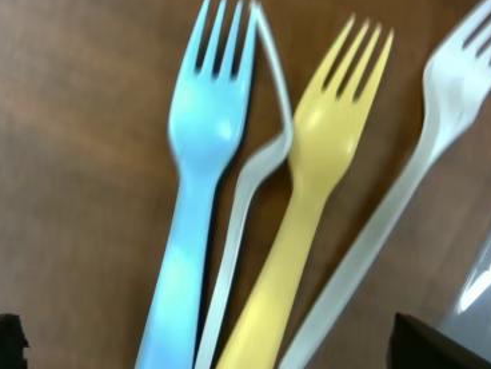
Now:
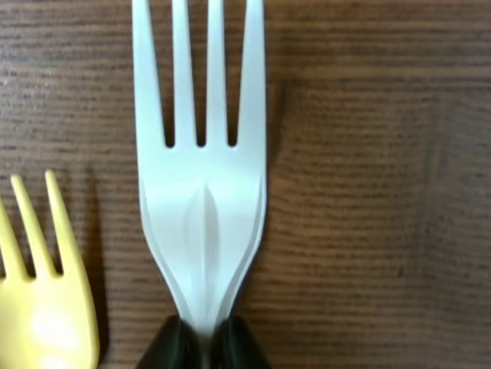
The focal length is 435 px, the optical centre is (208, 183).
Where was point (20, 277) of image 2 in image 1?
[343, 100]
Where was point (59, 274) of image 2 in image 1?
[361, 107]
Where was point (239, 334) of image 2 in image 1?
on the gripper
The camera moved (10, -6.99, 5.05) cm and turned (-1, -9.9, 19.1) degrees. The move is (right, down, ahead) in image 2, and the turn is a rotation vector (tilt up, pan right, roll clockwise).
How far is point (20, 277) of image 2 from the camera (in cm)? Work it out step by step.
In image 1: (343, 100)
Lens distortion: small
Corrected for the turn = (343, 100) rotated by (1, 9.9, -19.1) degrees = (391, 31)
Shift in x = 391 - 20 = 371 px
Pixels from centre = 391 - 208 = 183 px
Depth = (focal length × move right - pixels from centre × move ahead) / shift = (435 × 10 - 183 × 5.05) / 371 = (4350 - 924.15) / 371 = 3425.85 / 371 = 9.2 cm
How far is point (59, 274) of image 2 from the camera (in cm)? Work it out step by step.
In image 1: (361, 107)
Lens distortion: small
Corrected for the turn = (361, 107) rotated by (1, 9.9, -19.1) degrees = (413, 31)
Shift in x = 413 - 59 = 354 px
Pixels from centre = 413 - 208 = 205 px
Depth = (focal length × move right - pixels from centre × move ahead) / shift = (435 × 10 - 205 × 5.05) / 354 = (4350 - 1035.25) / 354 = 3314.75 / 354 = 9.4 cm
